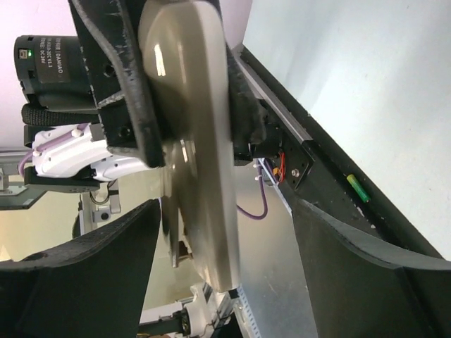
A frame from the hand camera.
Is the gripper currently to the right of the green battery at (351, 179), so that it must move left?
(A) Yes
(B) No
B
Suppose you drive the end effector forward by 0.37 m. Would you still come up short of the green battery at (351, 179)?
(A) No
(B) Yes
A
